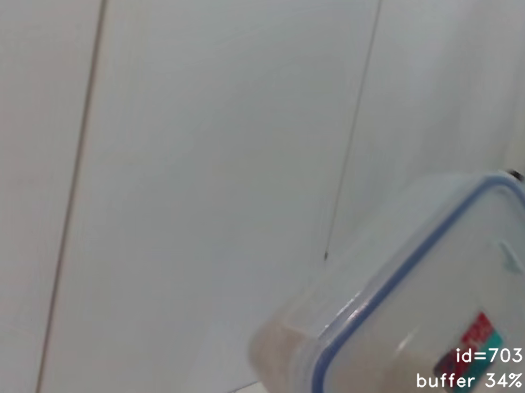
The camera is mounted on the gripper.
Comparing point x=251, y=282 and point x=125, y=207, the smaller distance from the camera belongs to point x=125, y=207.
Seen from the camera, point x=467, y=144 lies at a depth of 1.022 meters.
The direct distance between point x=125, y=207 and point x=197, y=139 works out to 0.086 meters.
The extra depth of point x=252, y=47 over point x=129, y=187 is 0.071 meters.
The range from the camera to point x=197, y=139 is 0.471 meters.
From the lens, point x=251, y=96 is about 0.512 meters away.
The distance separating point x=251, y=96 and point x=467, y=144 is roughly 0.633 meters.
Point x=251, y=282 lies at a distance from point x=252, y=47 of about 0.233 meters.
